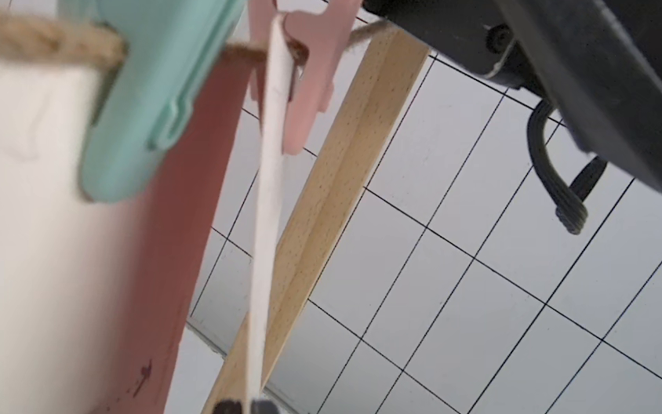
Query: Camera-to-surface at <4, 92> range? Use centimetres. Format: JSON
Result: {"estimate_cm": 4.2}
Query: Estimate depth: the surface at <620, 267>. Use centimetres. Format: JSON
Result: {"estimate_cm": 59.9}
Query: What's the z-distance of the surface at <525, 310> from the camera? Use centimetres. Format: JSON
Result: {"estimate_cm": 63.4}
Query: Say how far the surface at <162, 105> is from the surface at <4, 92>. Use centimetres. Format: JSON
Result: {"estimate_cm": 1.9}
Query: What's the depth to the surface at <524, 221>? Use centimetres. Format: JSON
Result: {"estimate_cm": 61.1}
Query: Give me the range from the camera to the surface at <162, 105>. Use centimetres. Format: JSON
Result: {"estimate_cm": 5.9}
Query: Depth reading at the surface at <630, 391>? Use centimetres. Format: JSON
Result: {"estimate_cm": 62.7}
